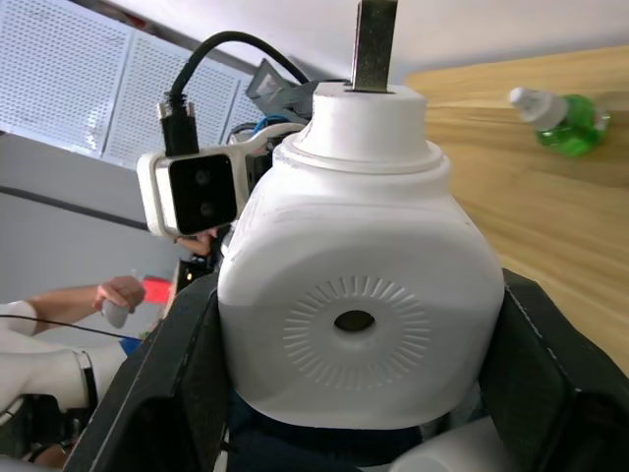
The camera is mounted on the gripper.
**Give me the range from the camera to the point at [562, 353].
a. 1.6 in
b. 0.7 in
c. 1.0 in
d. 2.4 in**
d.

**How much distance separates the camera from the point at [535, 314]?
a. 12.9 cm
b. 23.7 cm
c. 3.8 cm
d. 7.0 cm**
d.

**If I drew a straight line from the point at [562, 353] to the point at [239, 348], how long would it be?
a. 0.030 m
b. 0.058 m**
b.

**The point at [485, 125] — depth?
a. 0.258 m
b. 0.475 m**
b.

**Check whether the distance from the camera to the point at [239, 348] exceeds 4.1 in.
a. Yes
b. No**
b.

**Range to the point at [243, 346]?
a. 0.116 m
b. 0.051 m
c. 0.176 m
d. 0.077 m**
d.

